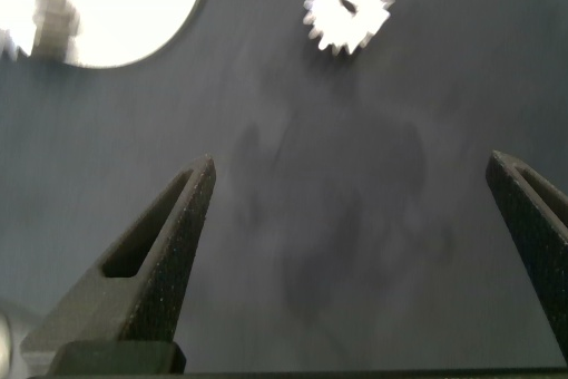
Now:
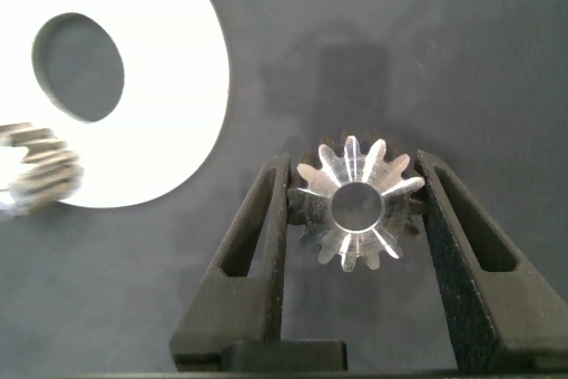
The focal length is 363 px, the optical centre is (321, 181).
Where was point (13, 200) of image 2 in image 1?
[25, 34]
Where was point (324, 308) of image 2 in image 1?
[292, 163]
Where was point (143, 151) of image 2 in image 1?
[137, 9]
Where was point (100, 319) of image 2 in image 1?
[94, 177]
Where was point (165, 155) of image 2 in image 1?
[157, 14]
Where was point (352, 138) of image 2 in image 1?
out of view
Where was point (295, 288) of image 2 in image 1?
[268, 144]
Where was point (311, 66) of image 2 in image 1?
out of view
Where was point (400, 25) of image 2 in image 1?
out of view
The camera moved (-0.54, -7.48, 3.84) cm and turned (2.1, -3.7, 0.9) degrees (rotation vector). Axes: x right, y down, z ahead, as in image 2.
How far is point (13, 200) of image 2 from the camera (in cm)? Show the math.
Same point in image 1: (25, 34)
Lens distortion: small
Corrected for the turn = (25, 34) rotated by (-2.1, 3.7, -0.9) degrees = (64, 60)
Shift in y = 60 - 200 = -140 px
Pixels from centre = 60 - 181 = -121 px
Depth = (focal length · move down - pixels from centre · move ahead) / shift = (363 · (-7.48) - (-121) · 3.84) / (-140) = (-2715.24 - (-464.64)) / (-140) = -2250.6 / (-140) = 16.1 cm
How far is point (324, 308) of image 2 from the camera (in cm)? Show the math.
Same point in image 1: (292, 163)
Lens distortion: small
Corrected for the turn = (292, 163) rotated by (-2.1, 3.7, -0.9) degrees = (315, 177)
Shift in y = 177 - 308 = -131 px
Pixels from centre = 177 - 181 = -4 px
Depth = (focal length · move down - pixels from centre · move ahead) / shift = (363 · (-7.48) - (-4) · 3.84) / (-131) = (-2715.24 - (-15.36)) / (-131) = -2699.88 / (-131) = 20.6 cm
